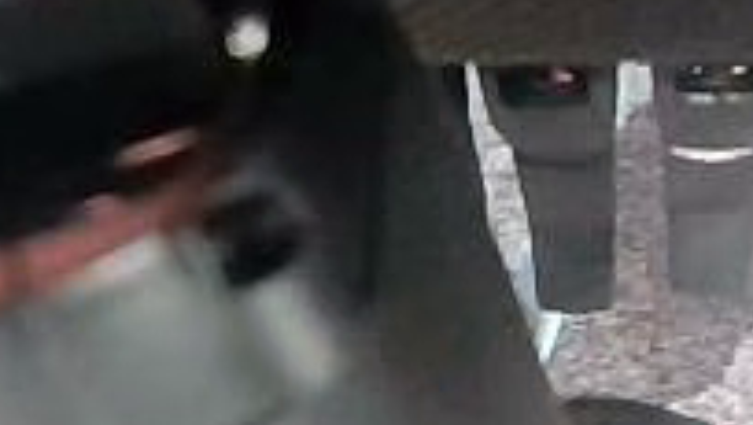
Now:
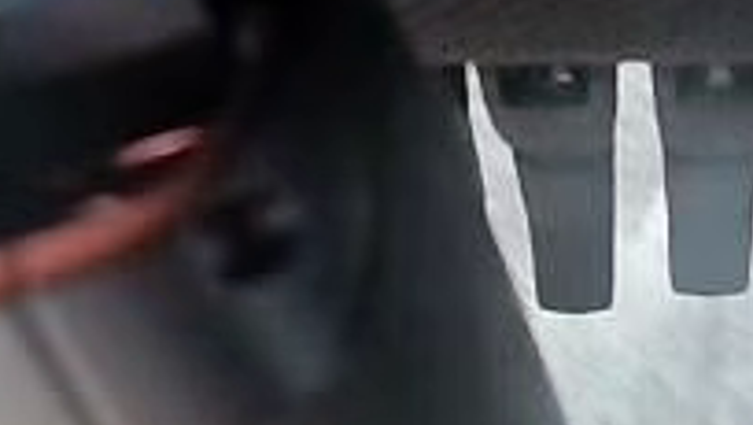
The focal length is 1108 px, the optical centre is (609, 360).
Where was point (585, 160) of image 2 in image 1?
on the gripper
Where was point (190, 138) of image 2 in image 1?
on the gripper
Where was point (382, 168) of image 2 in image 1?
on the gripper
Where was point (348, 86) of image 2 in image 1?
on the gripper
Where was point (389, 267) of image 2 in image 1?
on the gripper
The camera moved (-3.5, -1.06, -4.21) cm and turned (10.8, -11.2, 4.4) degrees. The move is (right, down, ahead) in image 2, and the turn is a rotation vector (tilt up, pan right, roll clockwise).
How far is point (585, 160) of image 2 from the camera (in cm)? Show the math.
Same point in image 1: it moves with the camera, so can't triangulate
Estimated depth ≈ 13.2 cm
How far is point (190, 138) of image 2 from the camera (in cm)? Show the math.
Same point in image 1: it moves with the camera, so can't triangulate
Estimated depth ≈ 5.5 cm
